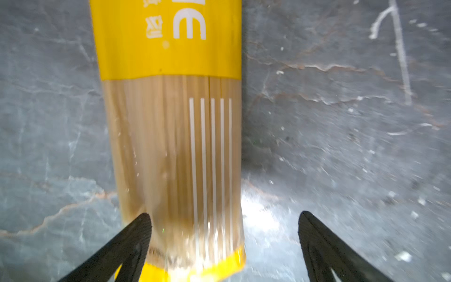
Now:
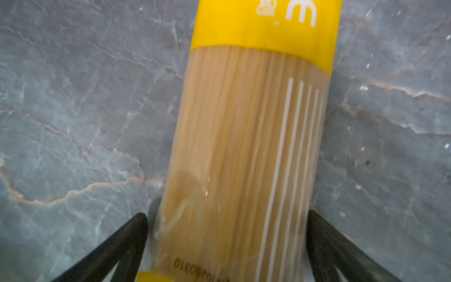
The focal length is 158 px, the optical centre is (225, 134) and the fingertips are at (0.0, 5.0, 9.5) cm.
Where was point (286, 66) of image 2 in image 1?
[187, 87]
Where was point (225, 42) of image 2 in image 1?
[126, 76]
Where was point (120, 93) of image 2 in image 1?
[53, 127]
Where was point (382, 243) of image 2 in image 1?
[302, 195]
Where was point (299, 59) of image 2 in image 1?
[198, 76]
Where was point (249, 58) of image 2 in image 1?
[151, 85]
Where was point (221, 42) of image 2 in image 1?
[123, 76]
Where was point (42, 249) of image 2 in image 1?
[43, 262]
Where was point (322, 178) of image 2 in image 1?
[252, 159]
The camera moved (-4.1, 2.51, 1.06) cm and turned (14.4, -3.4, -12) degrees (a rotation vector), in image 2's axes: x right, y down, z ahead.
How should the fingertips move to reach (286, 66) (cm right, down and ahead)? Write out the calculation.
Same point in image 1: (187, 87)
Lens distortion: small
With the camera's turn undone = (187, 87) rotated by (-14.4, 3.4, 12) degrees = (204, 123)
Parallax in x = 204 − 286 = -82 px
Pixels from centre = 204 − 225 = -21 px
Depth = (focal length × move right − pixels from centre × move ahead) / parallax = (158 × (-4.1) − (-21) × 1.06) / (-82) = (-647.8 − (-22.26)) / (-82) = -625.54 / (-82) = 7.6 cm
Right of the camera ≈ 3.0 cm
Down from the camera ≈ -3.1 cm
From the fingertips = (right, down, depth) − fingertips = (3.0, -3.1, 7.6) − (0.0, 5.0, 9.5) = (3.0, -8.1, -1.9) cm
Would closing now pinch that exact spot? no
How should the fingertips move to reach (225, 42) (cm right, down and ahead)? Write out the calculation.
Same point in image 1: (126, 76)
Lens distortion: small
With the camera's turn undone = (126, 76) rotated by (-14.4, 3.4, 12) degrees = (153, 103)
Parallax in x = 153 − 225 = -72 px
Pixels from centre = 153 − 225 = -72 px
Depth = (focal length × move right − pixels from centre × move ahead) / parallax = (158 × (-4.1) − (-72) × 1.06) / (-72) = (-647.8 − (-76.32)) / (-72) = -571.48 / (-72) = 7.9 cm
Right of the camera ≈ 0.0 cm
Down from the camera ≈ -4.3 cm
From the fingertips = (right, down, depth) − fingertips = (0.0, -4.3, 7.9) − (0.0, 5.0, 9.5) = (0.0, -9.3, -1.6) cm
Would closing now pinch that exact spot? no
